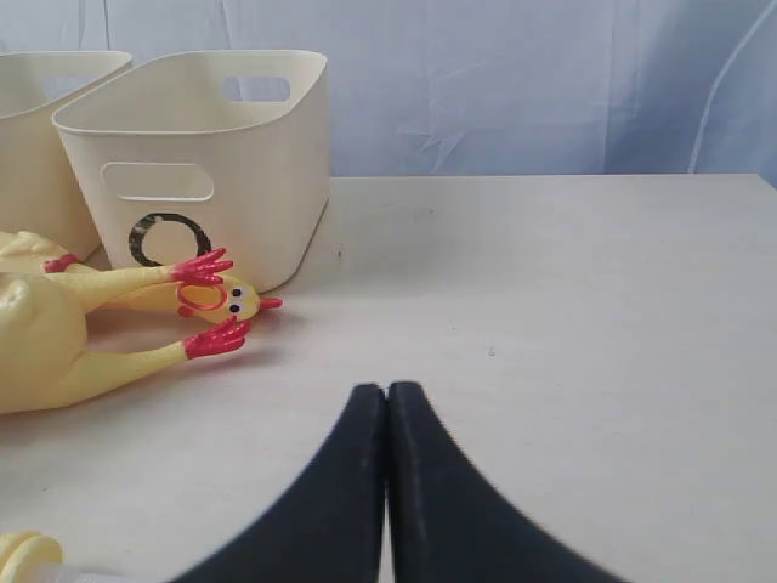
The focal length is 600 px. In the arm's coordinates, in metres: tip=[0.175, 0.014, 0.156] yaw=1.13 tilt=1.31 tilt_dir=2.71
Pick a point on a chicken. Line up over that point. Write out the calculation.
Chicken: at (73, 334)
Spot straight below the gripper: below the picture
Error right in the picture: about -0.194 m
Error up in the picture: about 0.200 m
Picture right, in the arm's axes = (cos(yaw), sin(yaw)) = (cos(1.13), sin(1.13)) = (0.427, 0.904)
Picture up, in the arm's axes = (-sin(yaw), cos(yaw)) = (-0.904, 0.427)
Move = error right * picture right + error up * picture up = -0.194 * (0.427, 0.904) + 0.200 * (-0.904, 0.427) = (-0.264, -0.090) m
New position = tip + move = (0.175, 0.014) + (-0.264, -0.090) = (-0.089, -0.076) m
Length of the move = sqrt((-0.264)^2 + (-0.090)^2) = 0.279 m
Lined up to begin with (within 0.02 m)? 0.279 >= 0.02, so no
